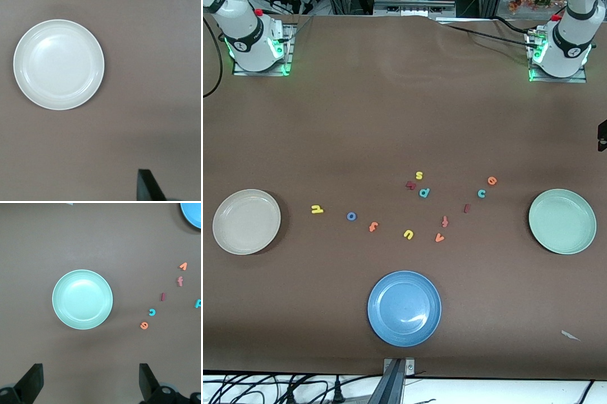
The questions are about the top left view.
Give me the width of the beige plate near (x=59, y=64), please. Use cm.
20.0 cm
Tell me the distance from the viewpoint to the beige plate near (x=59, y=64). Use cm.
56.5 cm
